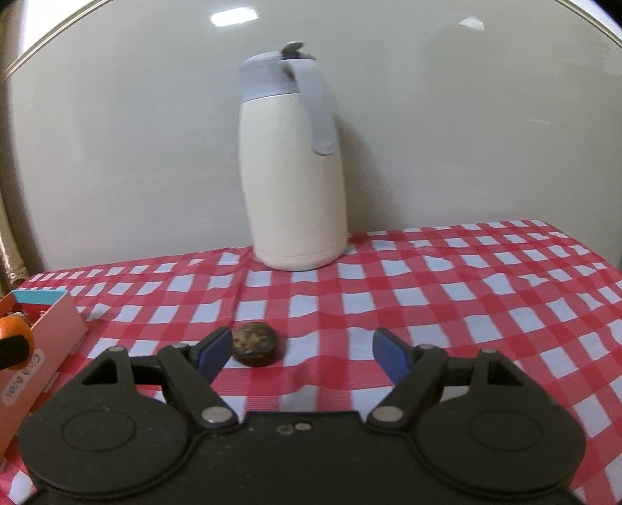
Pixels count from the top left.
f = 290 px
As seen in the photo, which lies farther from the camera: the red-and-white checked cloth at (467, 294) or the spot at (247, 261)? Answer in a sentence. -> The spot at (247, 261) lies farther out.
Let me check the distance from the red-and-white checked cloth at (467, 294) to the spot at (496, 82). I need it in inches. Answer in a sentence. -> I get 15 inches.
closer to camera: the spot at (206, 294) or the spot at (386, 479)? Answer in a sentence. -> The spot at (386, 479) is closest.
The spot at (496, 82) — depth, in inches? Answer in a sentence. -> I'd say 14 inches.
Depth estimate for the spot at (129, 362), please. I need it in inches. Tell me briefly. -> 3 inches.
Find the depth of the spot at (257, 215). I need it in inches. Answer in a sentence. -> It's about 13 inches away.
